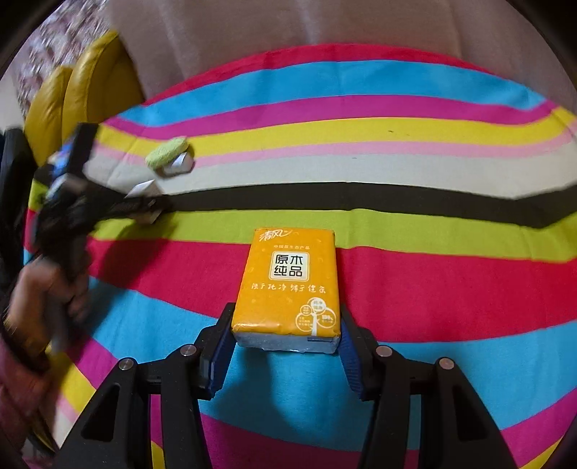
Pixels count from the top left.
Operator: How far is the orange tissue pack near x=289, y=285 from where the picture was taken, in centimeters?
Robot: Estimated at 10.7 cm.
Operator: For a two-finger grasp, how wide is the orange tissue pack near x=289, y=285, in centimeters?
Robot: Looks like 4.9 cm.
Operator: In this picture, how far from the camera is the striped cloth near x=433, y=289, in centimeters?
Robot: 11.5 cm from the camera.
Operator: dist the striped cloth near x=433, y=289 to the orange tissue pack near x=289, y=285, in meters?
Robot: Around 0.091 m.
